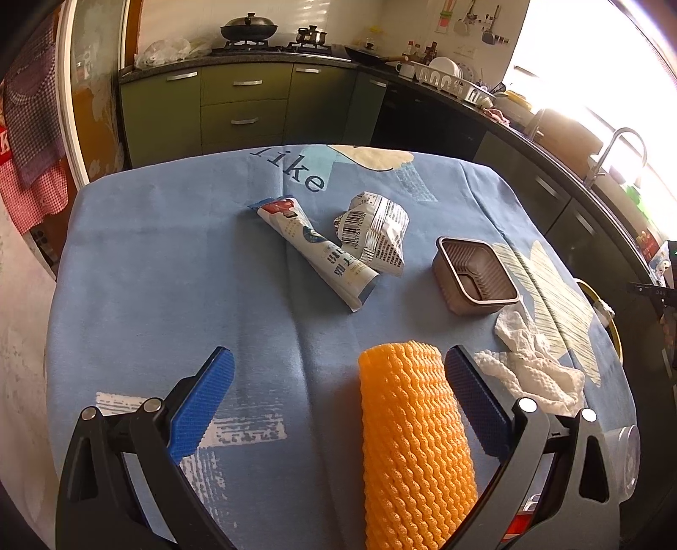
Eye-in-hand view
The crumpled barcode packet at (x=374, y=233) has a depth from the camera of 18.4 cm.
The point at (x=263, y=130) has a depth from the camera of 117.9 cm.
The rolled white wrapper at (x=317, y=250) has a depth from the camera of 16.1 cm.
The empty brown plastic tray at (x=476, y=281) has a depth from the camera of 21.3 cm.
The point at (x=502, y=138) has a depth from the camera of 67.9 cm.
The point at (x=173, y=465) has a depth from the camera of 4.2 cm.
